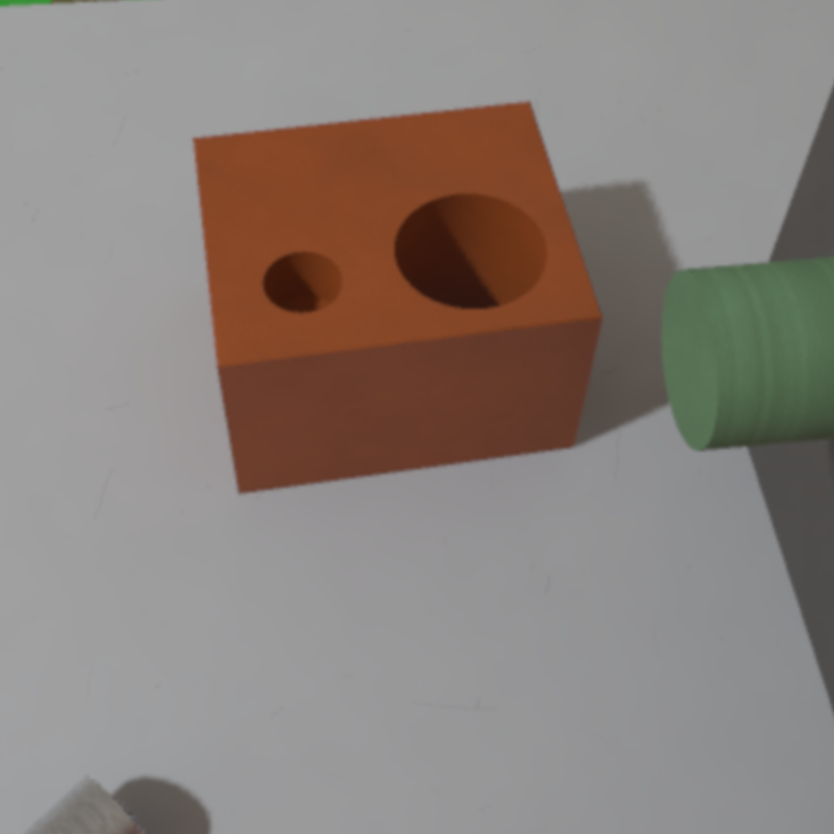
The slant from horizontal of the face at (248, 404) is 90°.
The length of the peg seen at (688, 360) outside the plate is 6.4 centimeters.
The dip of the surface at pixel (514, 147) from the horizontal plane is 0°.
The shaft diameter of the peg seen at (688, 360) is 3.5 centimeters.
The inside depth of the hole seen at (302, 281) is 2.0 centimeters.
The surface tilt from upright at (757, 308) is 84°.
